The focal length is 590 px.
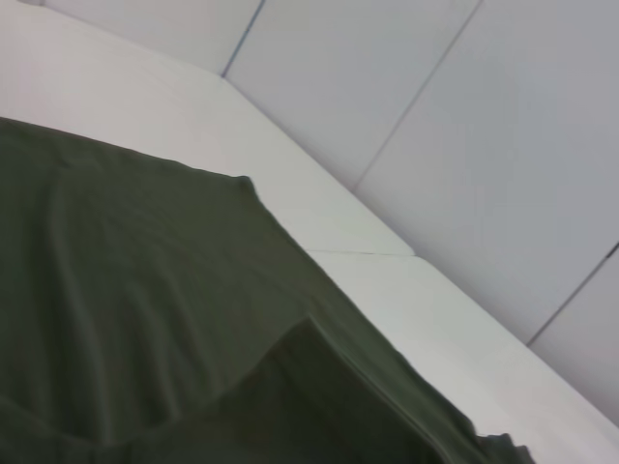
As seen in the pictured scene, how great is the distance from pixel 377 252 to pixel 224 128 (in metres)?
0.311

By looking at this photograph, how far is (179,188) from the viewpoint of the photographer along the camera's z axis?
0.618 meters

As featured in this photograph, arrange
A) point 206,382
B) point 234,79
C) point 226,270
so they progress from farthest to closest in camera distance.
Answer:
point 234,79, point 226,270, point 206,382

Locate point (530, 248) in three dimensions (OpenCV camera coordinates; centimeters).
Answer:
(34.2, 1.9, 89.4)

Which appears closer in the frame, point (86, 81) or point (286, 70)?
point (86, 81)

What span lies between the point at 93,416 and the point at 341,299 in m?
0.345

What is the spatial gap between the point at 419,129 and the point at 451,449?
0.634m

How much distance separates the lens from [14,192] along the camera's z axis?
44.7cm

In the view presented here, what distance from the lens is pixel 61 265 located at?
1.299 ft

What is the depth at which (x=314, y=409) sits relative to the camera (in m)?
0.426

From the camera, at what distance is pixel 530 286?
0.891m

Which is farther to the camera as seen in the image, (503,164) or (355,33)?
(355,33)

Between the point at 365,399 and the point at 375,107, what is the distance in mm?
681

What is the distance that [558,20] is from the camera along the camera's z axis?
0.882 m

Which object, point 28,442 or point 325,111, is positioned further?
point 325,111

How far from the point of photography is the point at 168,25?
1063 mm

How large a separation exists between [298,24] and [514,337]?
68.7cm

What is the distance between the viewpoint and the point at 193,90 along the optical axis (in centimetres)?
100.2

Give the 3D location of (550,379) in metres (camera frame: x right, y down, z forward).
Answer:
(0.325, 0.189, 0.782)

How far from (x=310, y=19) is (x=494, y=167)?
45.1cm

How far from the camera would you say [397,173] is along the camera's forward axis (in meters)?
1.023

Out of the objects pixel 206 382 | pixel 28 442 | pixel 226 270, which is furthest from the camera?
pixel 226 270

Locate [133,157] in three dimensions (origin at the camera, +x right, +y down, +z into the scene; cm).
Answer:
(-17.7, -8.3, 61.7)
